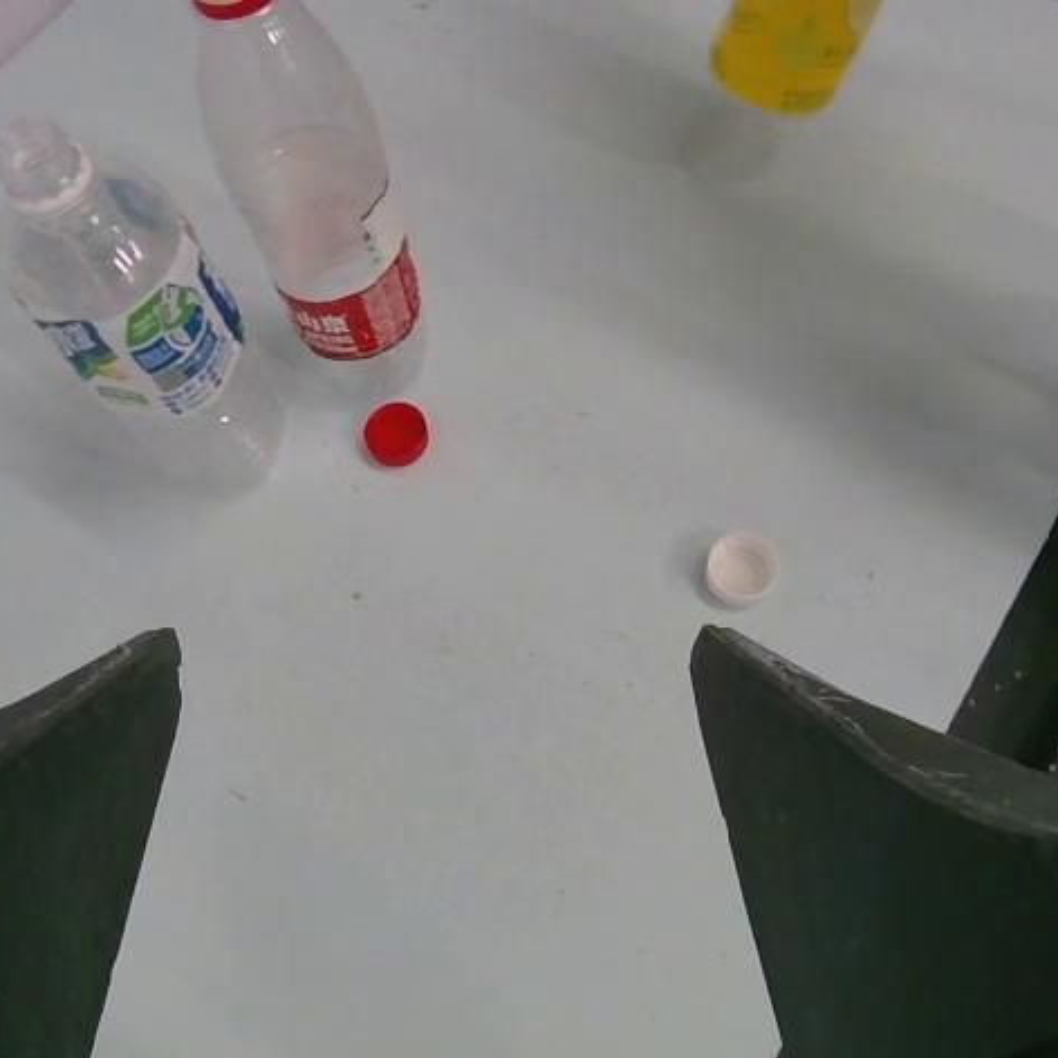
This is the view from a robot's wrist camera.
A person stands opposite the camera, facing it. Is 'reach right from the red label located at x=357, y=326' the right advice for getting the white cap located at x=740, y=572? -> No.
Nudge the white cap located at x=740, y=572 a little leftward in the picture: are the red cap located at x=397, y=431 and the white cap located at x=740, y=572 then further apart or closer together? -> Closer together.
